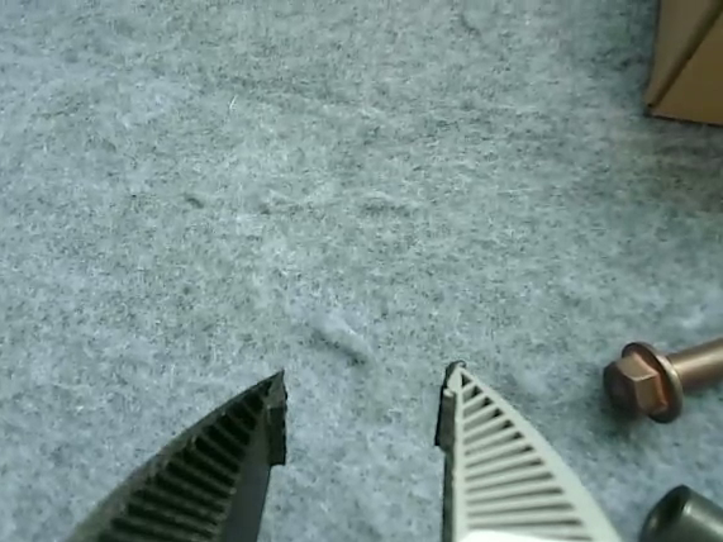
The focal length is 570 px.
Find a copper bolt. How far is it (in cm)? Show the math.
Pixel: (648, 380)
Edge pixels: (662, 353), (666, 422)
Size in the image = √((666 - 662)² + (422 - 353)²) = 69 px
True size ≈ 1.7 cm
Depth = focal length · true size / size in the image = 570 · 1.7 / 69 = 14.0 cm
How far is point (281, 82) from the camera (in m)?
0.200
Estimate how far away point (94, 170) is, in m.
0.199
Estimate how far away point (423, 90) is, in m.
0.190
